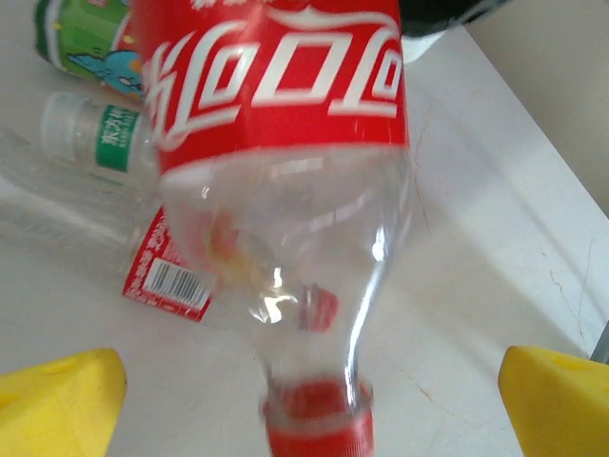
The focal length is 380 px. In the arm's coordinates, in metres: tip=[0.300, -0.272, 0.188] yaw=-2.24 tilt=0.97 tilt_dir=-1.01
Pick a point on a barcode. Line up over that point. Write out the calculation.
Barcode: at (169, 276)
Spot straight below the gripper: (195, 391)
Error right in the picture ≈ -0.030 m
Error up in the picture ≈ 0.054 m
Picture right, in the arm's axes = (cos(yaw), sin(yaw)) = (cos(-2.24), sin(-2.24)) = (-0.620, -0.784)
Picture up, in the arm's axes = (-sin(yaw), cos(yaw)) = (0.784, -0.620)
Move = error right · picture right + error up · picture up = -0.030 · (-0.620, -0.784) + 0.054 · (0.784, -0.620) = (0.061, -0.010) m
New position = tip + move = (0.300, -0.272) + (0.061, -0.010) = (0.361, -0.282) m
Length of the move = √(0.061² + (-0.010)²) = 0.062 m
Already lined up (within 0.02 m)? 0.062 ≥ 0.02, so no
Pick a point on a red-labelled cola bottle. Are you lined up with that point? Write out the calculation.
Red-labelled cola bottle: at (285, 143)
Spot straight below the gripper: (195, 391)
Error right in the picture ≈ -0.020 m (measured parallel to the ground, though from here the point appears right of the landing spot)
Error up in the picture ≈ 0.040 m
Picture right, in the arm's axes = (cos(yaw), sin(yaw)) = (cos(-2.24), sin(-2.24)) = (-0.620, -0.784)
Picture up, in the arm's axes = (-sin(yaw), cos(yaw)) = (0.784, -0.620)
Move = error right · picture right + error up · picture up = -0.020 · (-0.620, -0.784) + 0.040 · (0.784, -0.620) = (0.044, -0.009) m
New position = tip + move = (0.300, -0.272) + (0.044, -0.009) = (0.344, -0.281) m
Length of the move = √(0.044² + (-0.009)²) = 0.045 m
Lined up (within 0.02 m)? 0.045 ≥ 0.02, so no
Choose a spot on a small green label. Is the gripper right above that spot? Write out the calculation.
Small green label: at (99, 143)
Spot straight below the gripper: (195, 391)
Error right in the picture ≈ -0.080 m
Error up in the picture ≈ 0.134 m
Picture right, in the arm's axes = (cos(yaw), sin(yaw)) = (cos(-2.24), sin(-2.24)) = (-0.620, -0.784)
Picture up, in the arm's axes = (-sin(yaw), cos(yaw)) = (0.784, -0.620)
Move = error right · picture right + error up · picture up = -0.080 · (-0.620, -0.784) + 0.134 · (0.784, -0.620) = (0.155, -0.020) m
New position = tip + move = (0.300, -0.272) + (0.155, -0.020) = (0.455, -0.292) m
Length of the move = √(0.155² + (-0.020)²) = 0.156 m
Lined up (within 0.02 m)? 0.156 ≥ 0.02, so no
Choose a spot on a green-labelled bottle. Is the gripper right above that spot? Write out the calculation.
Green-labelled bottle: at (81, 38)
Spot straight below the gripper: (195, 391)
Error right in the picture ≈ -0.103 m
Error up in the picture ≈ 0.200 m
Picture right, in the arm's axes = (cos(yaw), sin(yaw)) = (cos(-2.24), sin(-2.24)) = (-0.620, -0.784)
Picture up, in the arm's axes = (-sin(yaw), cos(yaw)) = (0.784, -0.620)
Move = error right · picture right + error up · picture up = -0.103 · (-0.620, -0.784) + 0.200 · (0.784, -0.620) = (0.221, -0.043) m
New position = tip + move = (0.300, -0.272) + (0.221, -0.043) = (0.521, -0.315) m
Length of the move = √(0.221² + (-0.043)²) = 0.225 m
Lined up (within 0.02 m)? 0.225 ≥ 0.02, so no
